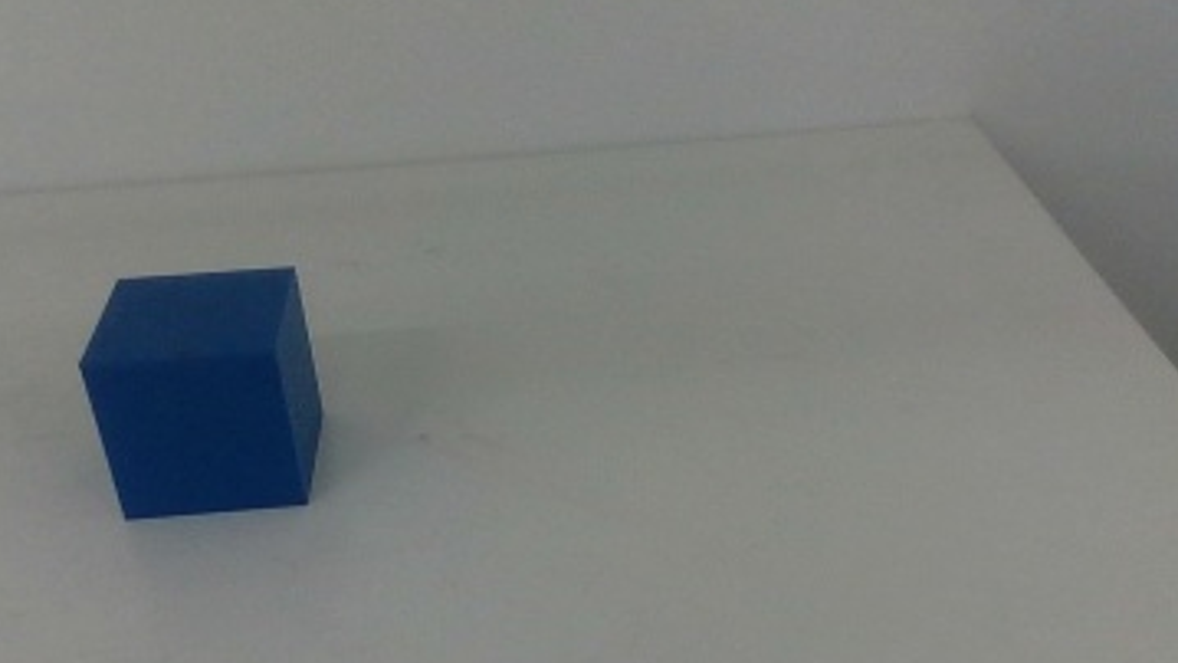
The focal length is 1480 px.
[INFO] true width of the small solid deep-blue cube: 6cm
